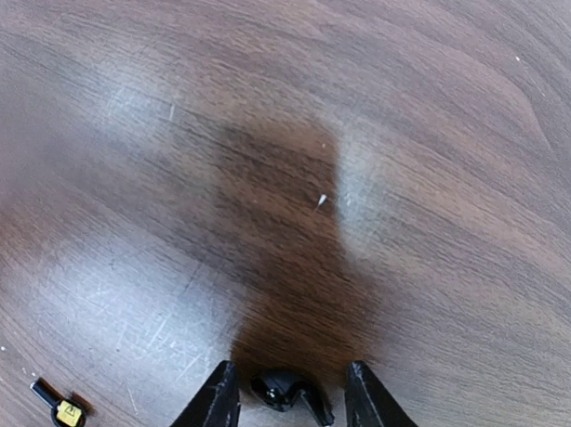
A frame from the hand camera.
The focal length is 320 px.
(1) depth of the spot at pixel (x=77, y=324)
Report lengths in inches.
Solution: It's about 3.8 inches away.
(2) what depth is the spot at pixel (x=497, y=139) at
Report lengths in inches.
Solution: 3.4 inches.
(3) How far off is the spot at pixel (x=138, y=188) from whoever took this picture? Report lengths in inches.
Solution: Close to 3.6 inches.
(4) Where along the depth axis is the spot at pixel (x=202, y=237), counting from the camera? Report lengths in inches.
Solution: Somewhere near 3.6 inches.
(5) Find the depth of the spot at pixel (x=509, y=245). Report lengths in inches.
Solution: I'd say 3.5 inches.
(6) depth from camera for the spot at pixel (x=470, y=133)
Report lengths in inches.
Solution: 3.4 inches, roughly.
